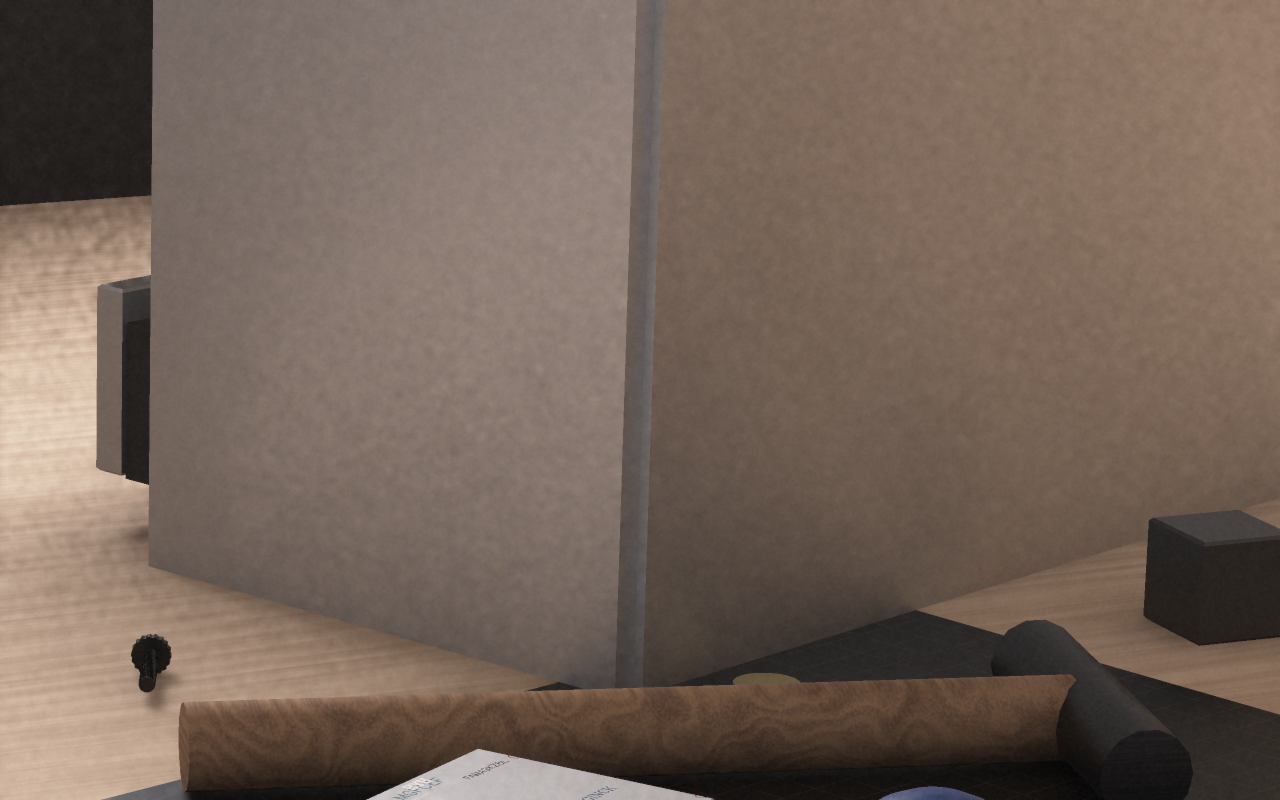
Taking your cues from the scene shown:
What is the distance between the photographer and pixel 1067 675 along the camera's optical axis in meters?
1.424

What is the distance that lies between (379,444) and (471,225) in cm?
8.2

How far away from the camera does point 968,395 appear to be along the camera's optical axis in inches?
62.24

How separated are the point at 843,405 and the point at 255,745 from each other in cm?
25.5

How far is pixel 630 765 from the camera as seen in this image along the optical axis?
139.0 cm

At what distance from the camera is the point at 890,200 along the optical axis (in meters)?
1.531

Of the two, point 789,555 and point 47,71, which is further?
point 47,71

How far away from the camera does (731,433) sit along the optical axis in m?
1.491

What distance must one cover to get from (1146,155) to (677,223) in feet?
0.785

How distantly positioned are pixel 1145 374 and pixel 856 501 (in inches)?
6.11

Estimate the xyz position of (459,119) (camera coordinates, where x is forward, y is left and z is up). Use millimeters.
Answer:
(1481, 54, 84)

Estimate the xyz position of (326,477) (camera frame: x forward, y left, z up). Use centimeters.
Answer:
(154.2, 9.7, -2.4)

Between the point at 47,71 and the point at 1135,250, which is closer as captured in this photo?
the point at 1135,250

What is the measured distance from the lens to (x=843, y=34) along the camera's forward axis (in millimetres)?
1499

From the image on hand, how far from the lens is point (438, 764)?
137.7 centimetres

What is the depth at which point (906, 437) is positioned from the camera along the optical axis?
155.9cm

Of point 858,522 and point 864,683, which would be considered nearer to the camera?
point 864,683
